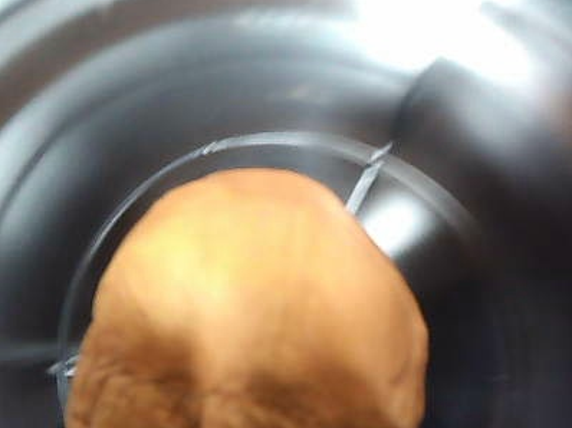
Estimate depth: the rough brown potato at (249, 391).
2.8 inches.
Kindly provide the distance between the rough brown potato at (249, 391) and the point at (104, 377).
0.7 inches.
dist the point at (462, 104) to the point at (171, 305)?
3.1 inches.
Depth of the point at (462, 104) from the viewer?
5.1 inches.
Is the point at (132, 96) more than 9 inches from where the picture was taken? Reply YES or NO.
NO.
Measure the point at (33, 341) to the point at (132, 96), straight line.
2.1 inches.
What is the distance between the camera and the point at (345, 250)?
3.3 inches.
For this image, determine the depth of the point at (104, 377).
3.0 inches.
